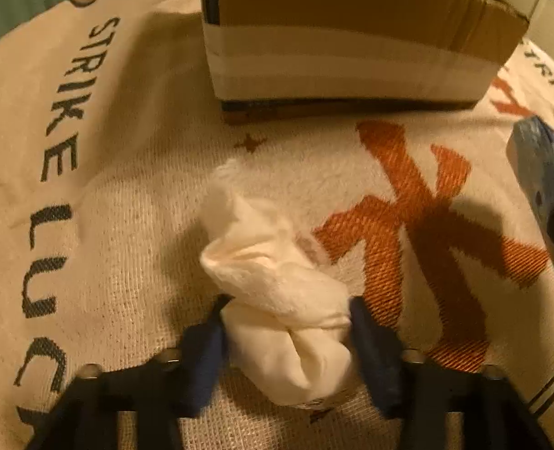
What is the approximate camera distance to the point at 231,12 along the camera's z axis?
97mm

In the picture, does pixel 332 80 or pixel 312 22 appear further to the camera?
pixel 332 80

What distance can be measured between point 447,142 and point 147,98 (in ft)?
0.709

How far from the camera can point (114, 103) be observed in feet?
0.563

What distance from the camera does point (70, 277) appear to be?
12.4 centimetres

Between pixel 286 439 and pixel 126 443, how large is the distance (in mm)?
71

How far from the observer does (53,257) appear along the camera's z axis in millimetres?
130

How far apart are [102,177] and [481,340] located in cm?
23.3

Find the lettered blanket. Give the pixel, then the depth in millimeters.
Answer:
(110,244), 132 millimeters

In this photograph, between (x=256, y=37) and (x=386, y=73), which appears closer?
(x=256, y=37)

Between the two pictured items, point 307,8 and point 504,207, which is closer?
point 307,8

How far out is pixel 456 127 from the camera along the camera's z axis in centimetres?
17.2

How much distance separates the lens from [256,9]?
0.318 ft

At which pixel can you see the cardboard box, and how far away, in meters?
[346,30], 0.111 meters

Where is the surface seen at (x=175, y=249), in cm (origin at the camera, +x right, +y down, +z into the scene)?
(-4.9, 1.1, 13.0)

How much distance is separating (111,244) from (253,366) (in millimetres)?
99

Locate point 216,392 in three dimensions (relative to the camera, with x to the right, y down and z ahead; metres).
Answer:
(-0.025, 0.067, 0.097)

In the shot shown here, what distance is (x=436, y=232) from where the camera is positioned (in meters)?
0.135

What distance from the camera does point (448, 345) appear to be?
106 millimetres
